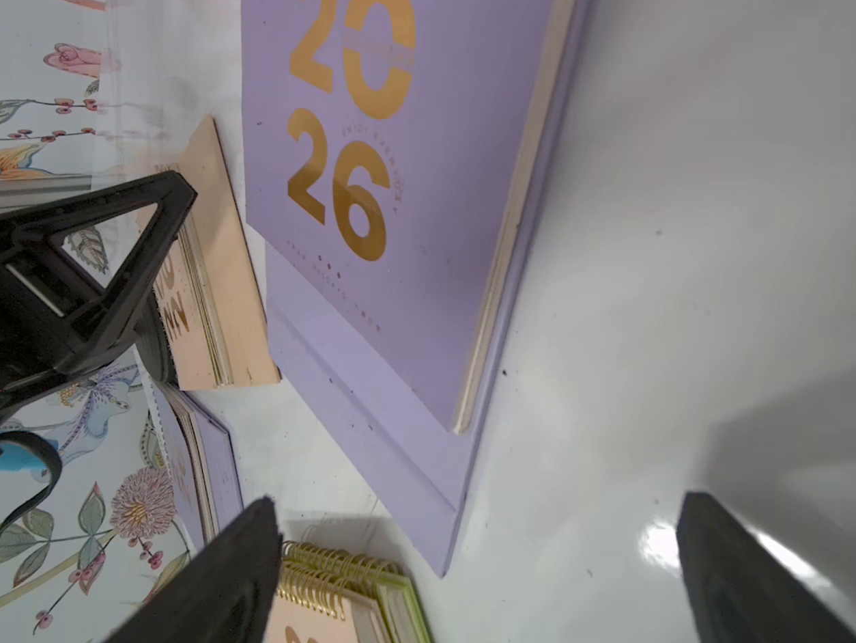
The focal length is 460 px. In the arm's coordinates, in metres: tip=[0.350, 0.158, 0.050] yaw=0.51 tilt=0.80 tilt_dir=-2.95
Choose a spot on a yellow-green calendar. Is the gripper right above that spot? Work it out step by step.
Yellow-green calendar: pixel (421, 632)
Spot straight below the gripper: (582, 449)
Error right in the picture ≈ -0.068 m
Error up in the picture ≈ -0.111 m
Picture right, in the arm's axes = (cos(yaw), sin(yaw)) = (cos(0.51), sin(0.51)) = (0.873, 0.488)
Picture up, in the arm's axes = (-sin(yaw), cos(yaw)) = (-0.488, 0.873)
Move = error right × picture right + error up × picture up = -0.068 × (0.873, 0.488) + (-0.111) × (-0.488, 0.873) = (-0.005, -0.130) m
Goal = tip + move = (0.350, 0.158) + (-0.005, -0.130) = (0.345, 0.028) m
Length of the move = √((-0.005)² + (-0.130)²) = 0.130 m
Lined up (within 0.02 m)? 0.130 ≥ 0.02, so no
